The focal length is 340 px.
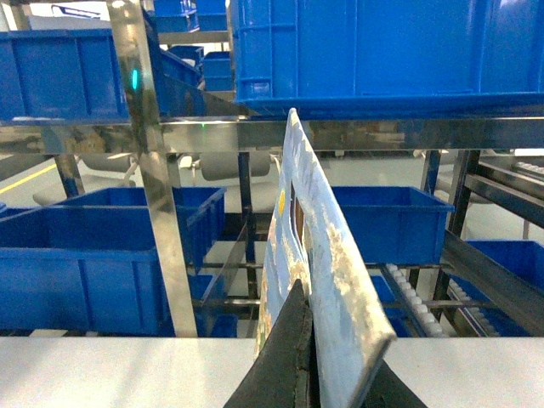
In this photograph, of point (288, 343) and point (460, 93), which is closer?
point (288, 343)

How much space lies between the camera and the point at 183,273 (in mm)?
502

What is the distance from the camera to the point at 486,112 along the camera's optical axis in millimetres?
425

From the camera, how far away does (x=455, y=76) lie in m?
0.386

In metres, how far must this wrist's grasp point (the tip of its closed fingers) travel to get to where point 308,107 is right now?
0.339

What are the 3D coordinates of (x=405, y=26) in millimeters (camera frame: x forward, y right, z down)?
(372, 136, -205)

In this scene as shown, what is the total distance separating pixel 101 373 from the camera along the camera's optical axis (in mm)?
507

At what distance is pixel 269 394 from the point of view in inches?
2.37

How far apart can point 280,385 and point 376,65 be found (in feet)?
1.287

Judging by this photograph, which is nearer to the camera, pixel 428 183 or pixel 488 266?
pixel 488 266

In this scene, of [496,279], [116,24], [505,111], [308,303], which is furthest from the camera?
[496,279]

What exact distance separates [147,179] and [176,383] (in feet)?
0.967

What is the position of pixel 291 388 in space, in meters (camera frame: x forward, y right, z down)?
(0.062, 0.002, 0.032)

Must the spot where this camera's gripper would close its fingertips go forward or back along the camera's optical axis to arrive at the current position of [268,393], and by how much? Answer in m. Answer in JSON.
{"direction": "back", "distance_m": 0.041}

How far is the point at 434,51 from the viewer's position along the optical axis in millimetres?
379

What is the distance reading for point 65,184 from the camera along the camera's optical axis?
1.233 metres

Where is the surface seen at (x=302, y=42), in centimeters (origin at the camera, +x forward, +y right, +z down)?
(37.8, 2.3, -19.0)

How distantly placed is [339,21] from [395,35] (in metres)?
0.064

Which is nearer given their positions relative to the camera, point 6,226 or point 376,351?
point 376,351

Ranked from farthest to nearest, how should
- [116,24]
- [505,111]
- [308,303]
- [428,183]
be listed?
[428,183] → [505,111] → [116,24] → [308,303]

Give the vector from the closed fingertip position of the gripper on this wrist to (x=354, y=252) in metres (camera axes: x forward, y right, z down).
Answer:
(-0.032, 0.006, -0.015)

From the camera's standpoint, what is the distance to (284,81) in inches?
15.32

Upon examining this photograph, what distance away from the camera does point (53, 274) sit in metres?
0.610

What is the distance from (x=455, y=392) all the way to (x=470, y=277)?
1.676ft

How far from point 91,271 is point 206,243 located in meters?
0.402

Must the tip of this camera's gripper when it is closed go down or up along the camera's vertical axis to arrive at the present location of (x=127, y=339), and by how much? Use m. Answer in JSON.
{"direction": "down", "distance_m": 0.187}

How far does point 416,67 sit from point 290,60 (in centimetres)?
14.4
